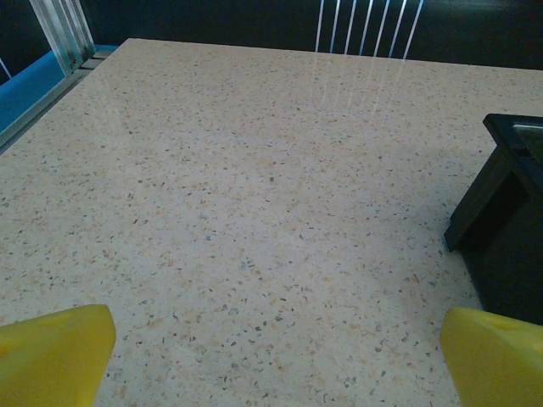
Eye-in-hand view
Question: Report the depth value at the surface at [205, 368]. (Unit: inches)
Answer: Close to 6.3 in.

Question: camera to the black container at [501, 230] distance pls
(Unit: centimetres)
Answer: That's 16.9 cm.

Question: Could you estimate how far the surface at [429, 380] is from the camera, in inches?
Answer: Depth: 6.2 in.

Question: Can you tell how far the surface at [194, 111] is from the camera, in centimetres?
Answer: Roughly 31.7 cm from the viewpoint.

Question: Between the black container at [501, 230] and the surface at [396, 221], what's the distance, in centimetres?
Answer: It comes to 6.7 cm.

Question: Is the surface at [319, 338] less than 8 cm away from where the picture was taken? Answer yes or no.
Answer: no

